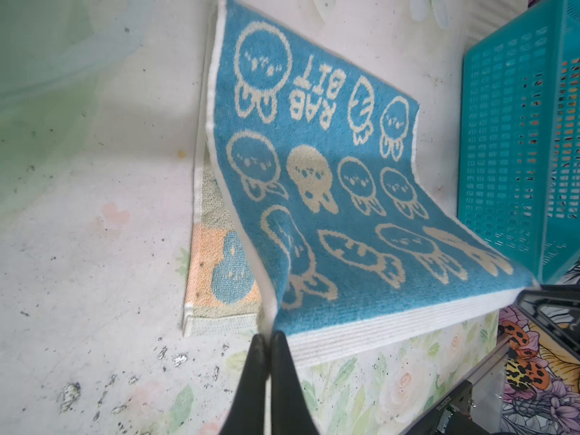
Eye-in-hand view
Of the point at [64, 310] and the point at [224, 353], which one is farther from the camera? The point at [224, 353].
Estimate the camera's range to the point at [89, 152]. 5.6 in.
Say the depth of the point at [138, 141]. 6.2 in.
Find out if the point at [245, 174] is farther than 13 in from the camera No.
